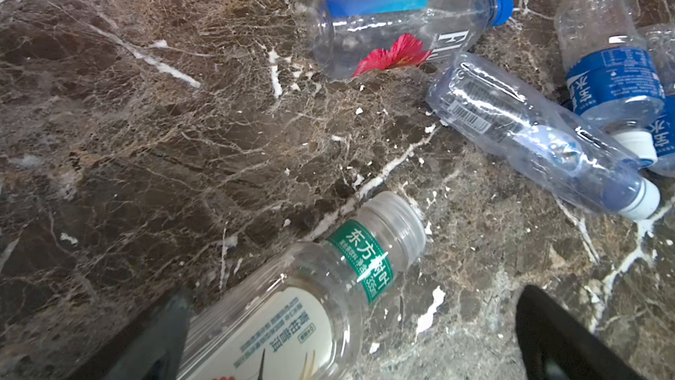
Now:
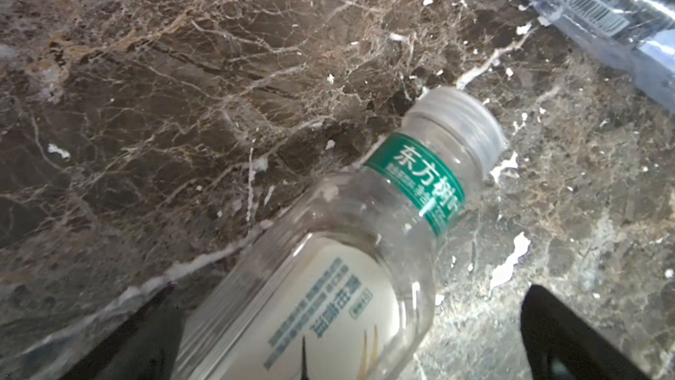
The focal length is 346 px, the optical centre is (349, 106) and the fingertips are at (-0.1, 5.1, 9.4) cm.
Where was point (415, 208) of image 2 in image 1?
[354, 274]
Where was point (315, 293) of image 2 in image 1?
[277, 319]
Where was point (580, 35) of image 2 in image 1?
[468, 132]
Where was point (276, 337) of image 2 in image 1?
[246, 345]
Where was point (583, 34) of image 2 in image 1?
[469, 131]
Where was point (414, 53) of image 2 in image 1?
[350, 149]
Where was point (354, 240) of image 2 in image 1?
[303, 285]
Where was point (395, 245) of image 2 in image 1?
[337, 300]
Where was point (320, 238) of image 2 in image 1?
[285, 284]
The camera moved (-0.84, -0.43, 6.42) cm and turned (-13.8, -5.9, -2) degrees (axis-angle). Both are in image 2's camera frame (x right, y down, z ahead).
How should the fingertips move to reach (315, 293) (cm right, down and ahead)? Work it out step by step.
Match in image 1: (277, 319)
Lens distortion: small, but non-square pixels can throw off triangulation
Depth ≈ 10.0 cm
Right of the camera ≈ -1.0 cm
Down from the camera ≈ 5.0 cm
From the fingertips = (right, down, depth) − fingertips = (-1.0, 5.0, 10.0) − (-0.1, 5.1, 9.4) = (-0.9, -0.1, 0.6) cm
Is that point where the fingertips would close? maybe
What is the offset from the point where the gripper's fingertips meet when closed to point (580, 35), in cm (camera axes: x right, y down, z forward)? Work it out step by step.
Match in image 1: (468, 132)
Lens distortion: small
Corrected for the turn = (468, 132) rotated by (13.8, 5.9, 2) degrees = (511, 52)
Parallax in x = 511 − 580 = -69 px
Pixels from centre = 511 − 349 = 162 px
Depth = (focal length × move right − pixels from centre × move ahead) / parallax = (346 × (-0.84) − 162 × 6.42) / (-69) = (-290.64 − 1040.04) / (-69) = -1330.68 / (-69) = 19.3 cm
Right of the camera ≈ 12.9 cm
Down from the camera ≈ -3.7 cm
From the fingertips = (right, down, depth) − fingertips = (12.9, -3.7, 19.3) − (-0.1, 5.1, 9.4) = (13.0, -8.8, 9.9) cm
Is that point where the fingertips would close? no
